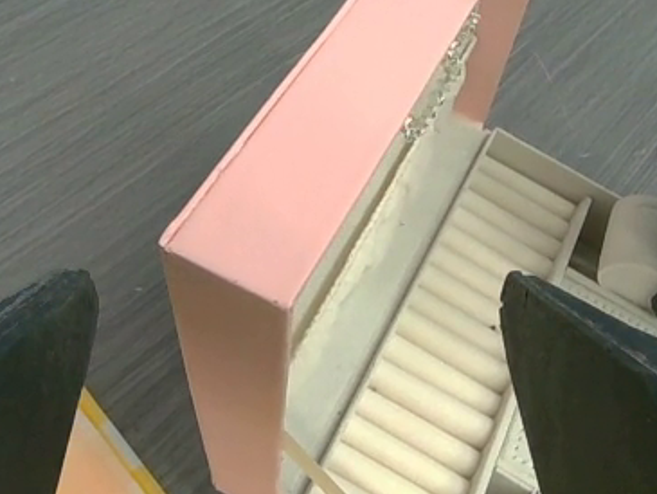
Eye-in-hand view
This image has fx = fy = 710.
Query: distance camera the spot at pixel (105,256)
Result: Roughly 374 mm.
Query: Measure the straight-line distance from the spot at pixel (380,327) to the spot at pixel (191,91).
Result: They're about 213 mm apart.
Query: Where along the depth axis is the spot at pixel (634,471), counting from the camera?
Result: 94 mm from the camera.
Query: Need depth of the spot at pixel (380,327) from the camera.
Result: Looks like 310 mm.
